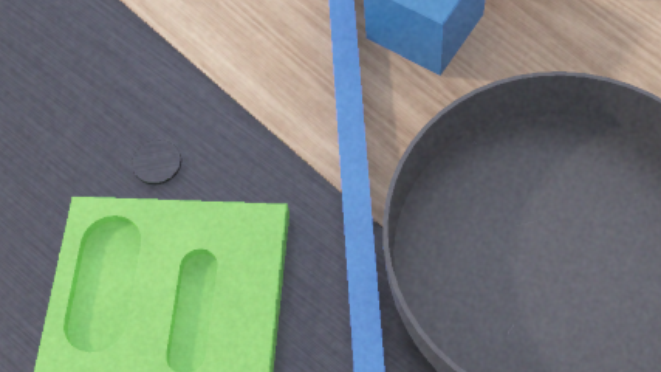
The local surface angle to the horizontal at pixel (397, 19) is 90°.
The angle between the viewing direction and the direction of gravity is 27°.
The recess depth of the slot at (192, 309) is 0.2 in.
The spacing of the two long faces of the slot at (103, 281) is 0.9 in.
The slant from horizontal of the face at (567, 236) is 0°.
